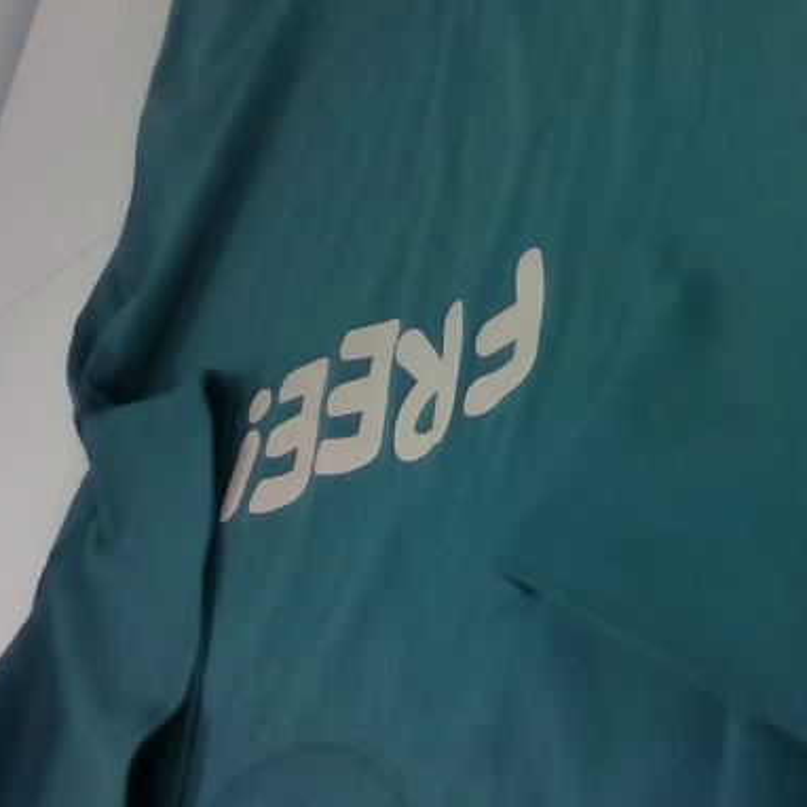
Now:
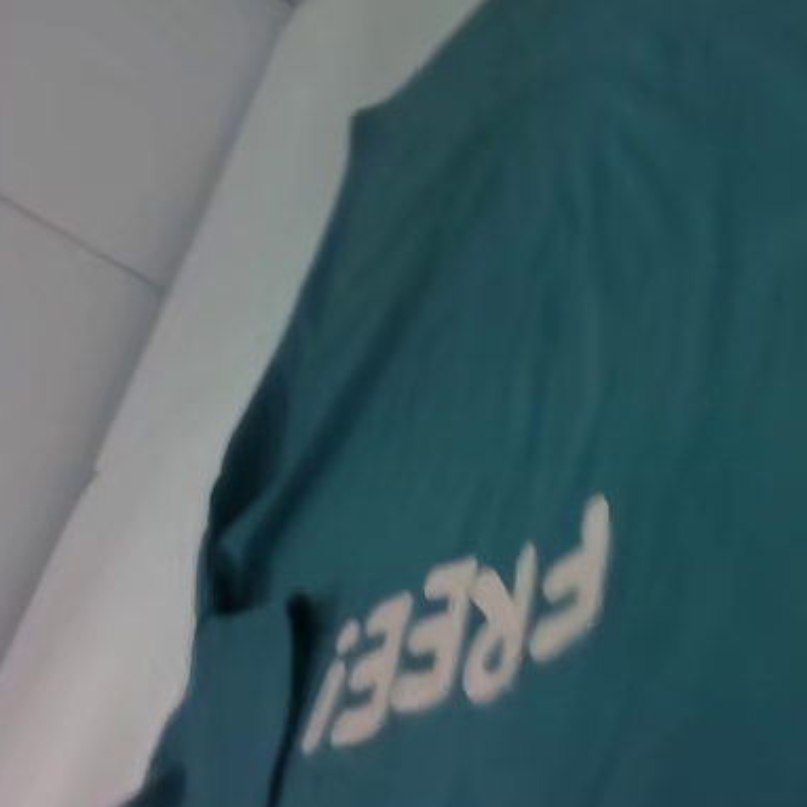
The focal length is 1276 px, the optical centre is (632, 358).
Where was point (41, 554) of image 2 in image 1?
out of view
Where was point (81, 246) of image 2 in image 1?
out of view
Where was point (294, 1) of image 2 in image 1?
out of view
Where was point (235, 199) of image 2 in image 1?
[57, 18]
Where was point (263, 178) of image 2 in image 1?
out of view
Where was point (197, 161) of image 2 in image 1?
out of view
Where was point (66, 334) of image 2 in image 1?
out of view
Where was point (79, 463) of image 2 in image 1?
out of view
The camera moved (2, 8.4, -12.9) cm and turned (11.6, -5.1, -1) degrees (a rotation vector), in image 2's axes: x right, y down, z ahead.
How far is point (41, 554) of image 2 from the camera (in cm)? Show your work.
Same point in image 1: out of view, so can't triangulate
Estimated depth: about 103.8 cm
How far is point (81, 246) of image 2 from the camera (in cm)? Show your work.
Same point in image 1: out of view, so can't triangulate
Estimated depth: about 114.6 cm
